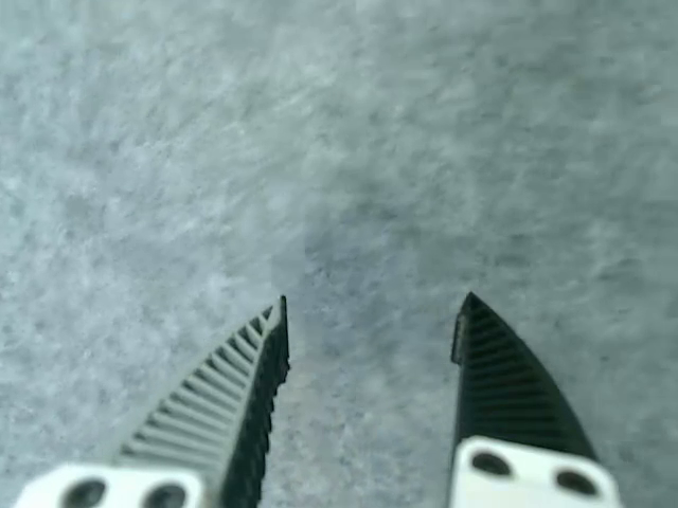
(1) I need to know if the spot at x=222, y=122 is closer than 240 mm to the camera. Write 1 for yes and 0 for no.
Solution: 1
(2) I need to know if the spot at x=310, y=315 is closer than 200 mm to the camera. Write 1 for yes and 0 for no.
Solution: 1
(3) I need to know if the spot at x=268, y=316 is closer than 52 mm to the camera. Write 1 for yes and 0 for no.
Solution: 0
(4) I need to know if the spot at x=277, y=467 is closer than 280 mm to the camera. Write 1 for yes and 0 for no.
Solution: 1
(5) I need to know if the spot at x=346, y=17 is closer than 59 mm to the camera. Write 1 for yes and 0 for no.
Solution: 0
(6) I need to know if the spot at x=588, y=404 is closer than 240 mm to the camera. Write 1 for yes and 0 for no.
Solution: 1
